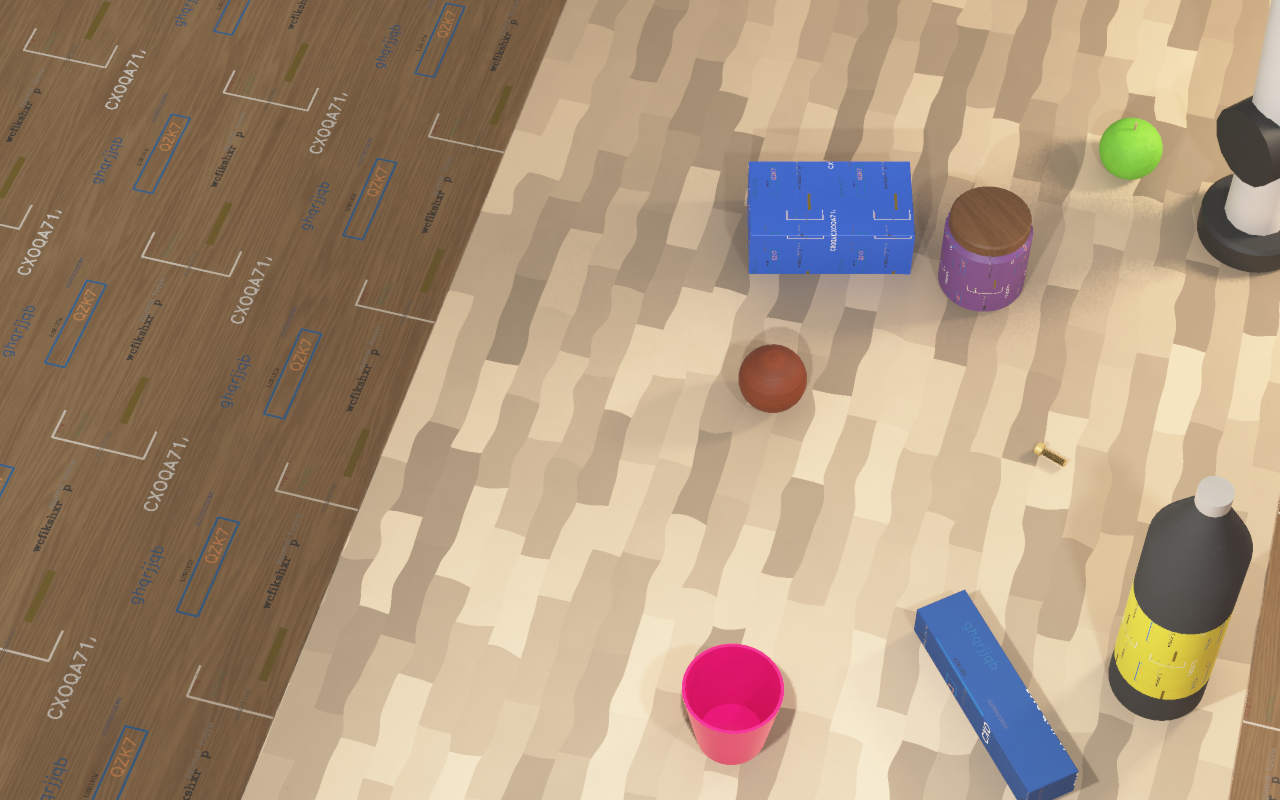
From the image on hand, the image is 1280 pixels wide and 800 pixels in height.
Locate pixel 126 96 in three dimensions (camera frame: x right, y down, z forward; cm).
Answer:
(-72.3, -42.8, 367.1)

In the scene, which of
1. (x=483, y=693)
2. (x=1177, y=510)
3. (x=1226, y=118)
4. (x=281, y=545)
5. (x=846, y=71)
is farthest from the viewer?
(x=281, y=545)

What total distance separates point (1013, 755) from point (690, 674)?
0.292 metres

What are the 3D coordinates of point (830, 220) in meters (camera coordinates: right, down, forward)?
(0.190, -0.179, 2.599)

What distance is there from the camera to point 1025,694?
2.318 metres

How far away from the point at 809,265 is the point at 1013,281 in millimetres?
206

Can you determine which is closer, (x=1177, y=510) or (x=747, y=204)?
(x=1177, y=510)

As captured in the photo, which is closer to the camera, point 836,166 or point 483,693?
point 483,693

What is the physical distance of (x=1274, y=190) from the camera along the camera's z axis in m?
2.563

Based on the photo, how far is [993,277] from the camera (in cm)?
255.9

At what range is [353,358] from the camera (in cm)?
340.6

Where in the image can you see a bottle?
(1180, 603)

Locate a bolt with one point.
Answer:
[1049,454]

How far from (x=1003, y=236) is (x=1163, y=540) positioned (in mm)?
471

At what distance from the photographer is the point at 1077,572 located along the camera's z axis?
243.6 centimetres

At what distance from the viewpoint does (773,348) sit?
2.508 metres

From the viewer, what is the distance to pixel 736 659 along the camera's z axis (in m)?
2.309

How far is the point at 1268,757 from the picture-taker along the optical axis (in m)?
3.064

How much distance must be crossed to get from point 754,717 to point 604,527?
0.247 metres
